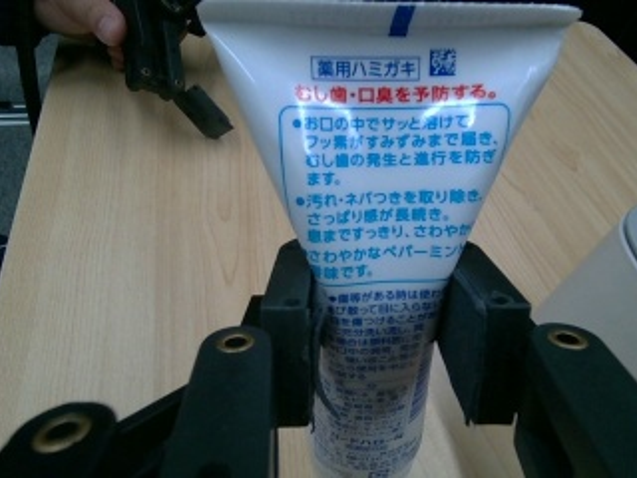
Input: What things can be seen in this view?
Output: Toothpaste tube, black gripper jaws, wooden table, another black device, part of a hand, part of a pale rounded object
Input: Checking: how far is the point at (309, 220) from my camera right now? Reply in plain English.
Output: The depth at the point at (309, 220) is 7.9 cm.
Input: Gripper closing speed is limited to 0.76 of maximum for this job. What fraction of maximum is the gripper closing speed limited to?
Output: 0.76 of maximum
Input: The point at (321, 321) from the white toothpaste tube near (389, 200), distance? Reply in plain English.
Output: Taking depth into account, the point at (321, 321) and the white toothpaste tube near (389, 200) are 2.7 cm apart.
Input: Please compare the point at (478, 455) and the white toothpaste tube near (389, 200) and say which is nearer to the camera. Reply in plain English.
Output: Between the point at (478, 455) and the white toothpaste tube near (389, 200), the one more in the foreground is the white toothpaste tube near (389, 200).
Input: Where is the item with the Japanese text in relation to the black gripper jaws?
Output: It is held between the two black gripper jaws.
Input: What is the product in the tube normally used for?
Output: It is used for brushing and cleaning teeth.
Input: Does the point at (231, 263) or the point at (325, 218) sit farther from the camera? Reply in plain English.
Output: Checking the point at (231, 263) against the point at (325, 218), the farther from the camera turns out to be the point at (231, 263).
